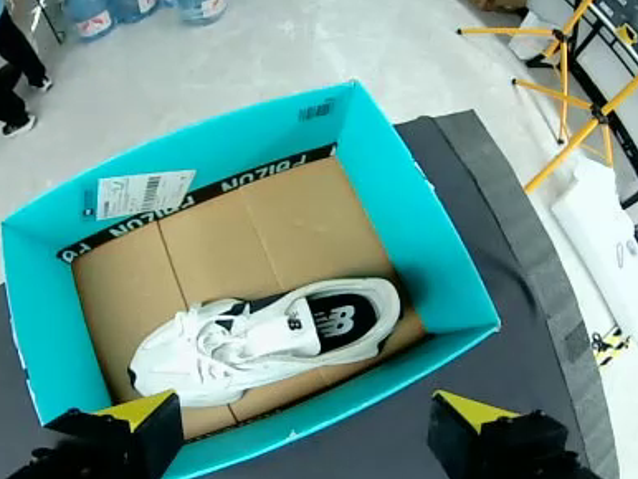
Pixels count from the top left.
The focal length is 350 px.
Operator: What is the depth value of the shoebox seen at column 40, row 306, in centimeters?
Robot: 26.7 centimeters
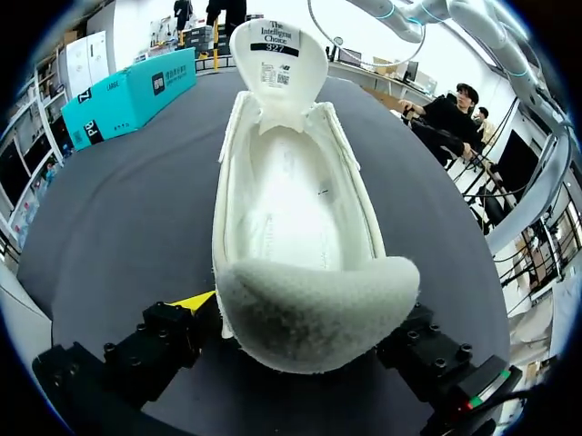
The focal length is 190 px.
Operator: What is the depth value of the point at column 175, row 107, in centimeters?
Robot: 35.2 centimeters
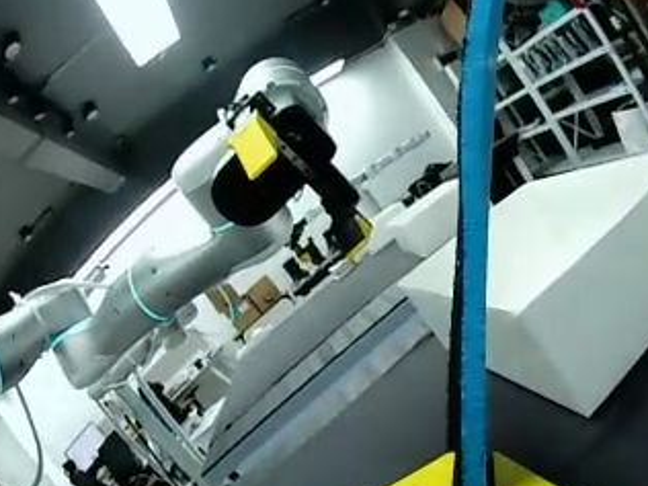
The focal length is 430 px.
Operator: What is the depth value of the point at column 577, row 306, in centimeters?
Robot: 32.2 centimeters
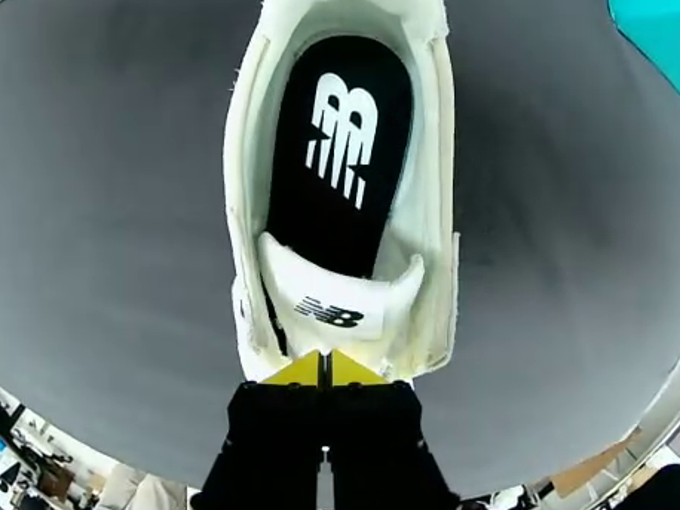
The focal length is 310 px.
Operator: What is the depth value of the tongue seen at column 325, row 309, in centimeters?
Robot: 9.3 centimeters
